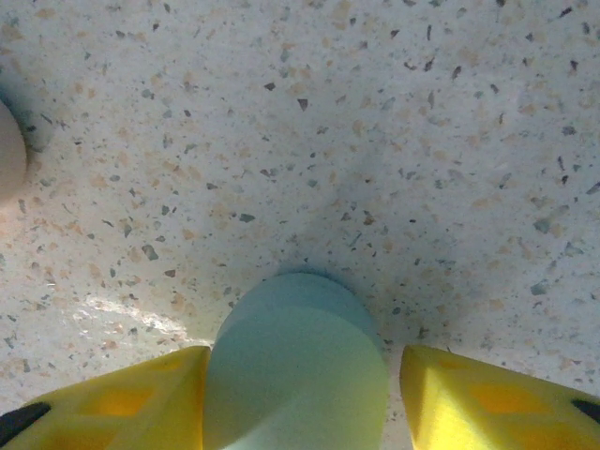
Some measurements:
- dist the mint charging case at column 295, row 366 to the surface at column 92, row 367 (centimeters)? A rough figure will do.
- Estimated: 7 centimeters.
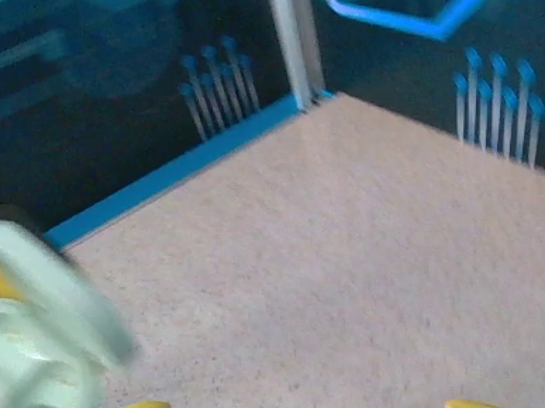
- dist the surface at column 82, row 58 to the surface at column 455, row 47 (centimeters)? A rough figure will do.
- Estimated: 49 centimeters.
